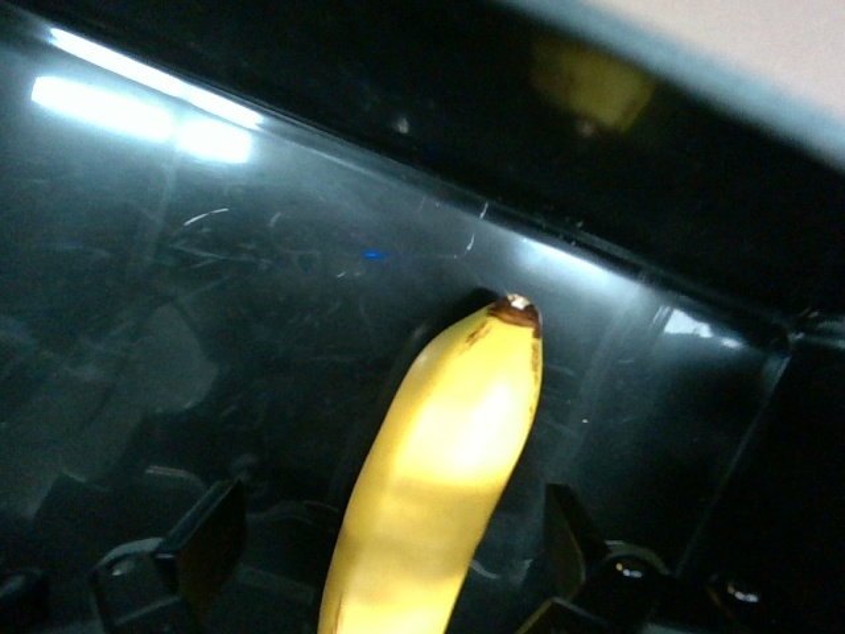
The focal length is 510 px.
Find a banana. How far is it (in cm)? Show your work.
Location: (446, 448)
Opposite edges: (373, 444), (498, 498)
Apparent span = √((498 - 373)² + (498 - 444)²) = 136 px
True span ≈ 3.4 cm
Distance = focal length · true span / apparent span = 510 · 3.4 / 136 = 12.8 cm
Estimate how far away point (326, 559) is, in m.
0.17
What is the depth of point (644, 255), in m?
0.15
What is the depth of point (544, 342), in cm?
15.7
